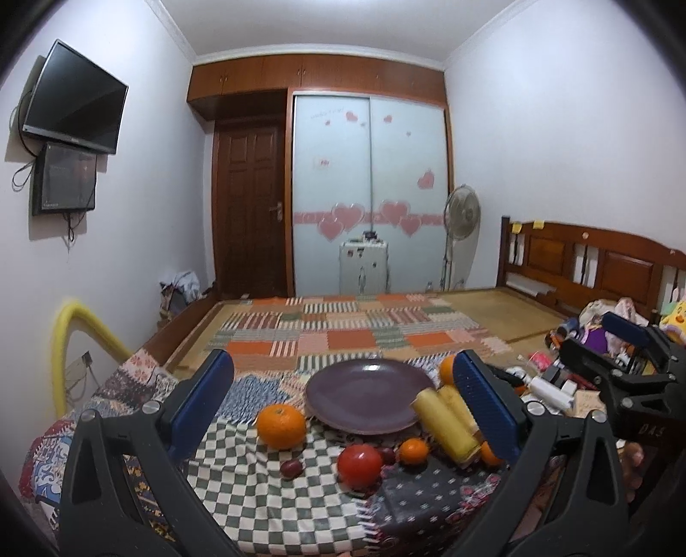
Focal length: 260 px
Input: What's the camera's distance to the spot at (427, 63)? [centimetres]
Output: 196.9 centimetres
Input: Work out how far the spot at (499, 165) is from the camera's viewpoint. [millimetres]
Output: 1601 millimetres
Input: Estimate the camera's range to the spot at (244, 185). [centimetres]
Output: 263.5 centimetres
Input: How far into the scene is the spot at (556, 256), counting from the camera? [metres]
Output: 1.146 metres
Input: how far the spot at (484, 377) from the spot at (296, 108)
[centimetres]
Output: 251.9 centimetres
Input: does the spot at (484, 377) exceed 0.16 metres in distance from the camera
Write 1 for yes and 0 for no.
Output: 0
